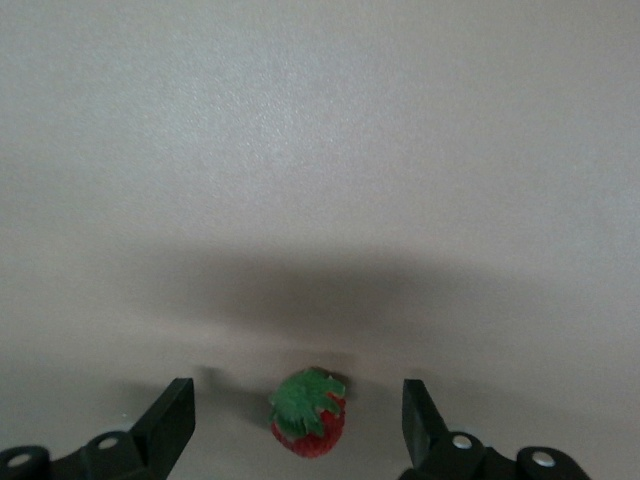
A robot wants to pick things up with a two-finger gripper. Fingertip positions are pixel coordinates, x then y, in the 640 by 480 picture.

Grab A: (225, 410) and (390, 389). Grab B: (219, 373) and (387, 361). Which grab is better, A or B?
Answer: A

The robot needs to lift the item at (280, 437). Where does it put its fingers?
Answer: [[244, 403], [369, 404]]

